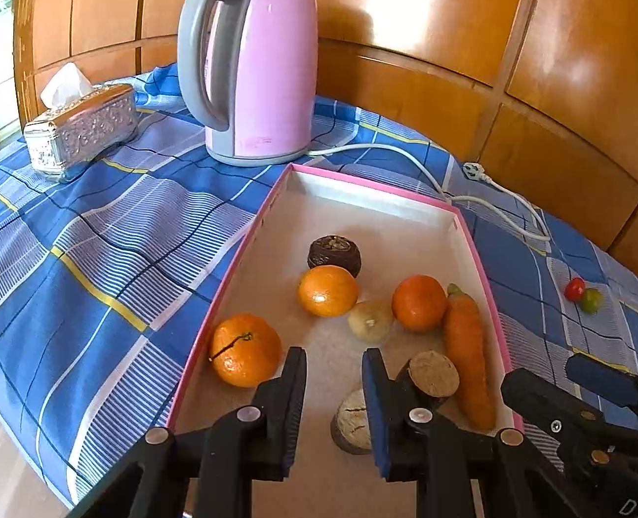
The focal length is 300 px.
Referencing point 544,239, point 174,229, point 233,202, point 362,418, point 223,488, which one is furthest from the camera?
point 544,239

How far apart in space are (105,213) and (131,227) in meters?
0.057

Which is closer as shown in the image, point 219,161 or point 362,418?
point 362,418

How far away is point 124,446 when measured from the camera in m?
0.116

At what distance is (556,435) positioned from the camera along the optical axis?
0.240ft

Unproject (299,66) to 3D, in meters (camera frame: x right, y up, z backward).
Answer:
(-0.025, 0.219, -0.294)

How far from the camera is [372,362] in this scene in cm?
10.4

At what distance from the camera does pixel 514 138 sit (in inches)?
16.12

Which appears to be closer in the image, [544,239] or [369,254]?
[369,254]

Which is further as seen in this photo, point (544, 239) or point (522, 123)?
point (522, 123)

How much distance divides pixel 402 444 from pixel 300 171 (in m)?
0.276

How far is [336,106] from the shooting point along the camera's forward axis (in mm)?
463

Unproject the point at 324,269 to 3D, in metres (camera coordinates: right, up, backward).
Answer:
(0.004, -0.007, -0.194)

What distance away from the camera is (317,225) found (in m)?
0.277

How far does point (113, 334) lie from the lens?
162 mm

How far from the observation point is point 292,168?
30.1cm

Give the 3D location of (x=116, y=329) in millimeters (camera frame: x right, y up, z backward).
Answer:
(-135, -44, -165)

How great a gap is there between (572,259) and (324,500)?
471 millimetres

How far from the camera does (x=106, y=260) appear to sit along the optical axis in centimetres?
21.0

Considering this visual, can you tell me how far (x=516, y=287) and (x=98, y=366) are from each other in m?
0.376

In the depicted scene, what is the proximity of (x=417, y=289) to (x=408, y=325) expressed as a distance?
0.025m

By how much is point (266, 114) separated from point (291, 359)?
0.956ft

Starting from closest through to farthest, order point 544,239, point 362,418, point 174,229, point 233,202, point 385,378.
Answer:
point 385,378, point 362,418, point 174,229, point 233,202, point 544,239
